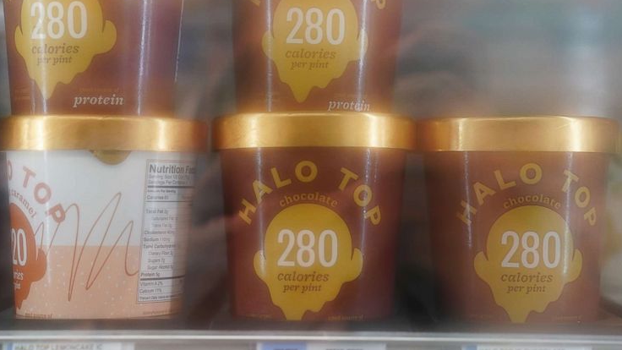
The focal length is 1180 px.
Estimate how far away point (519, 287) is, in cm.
54.8
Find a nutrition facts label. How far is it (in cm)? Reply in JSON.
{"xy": [164, 229], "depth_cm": 55.7}
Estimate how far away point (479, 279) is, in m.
0.555
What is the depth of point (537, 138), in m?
0.554
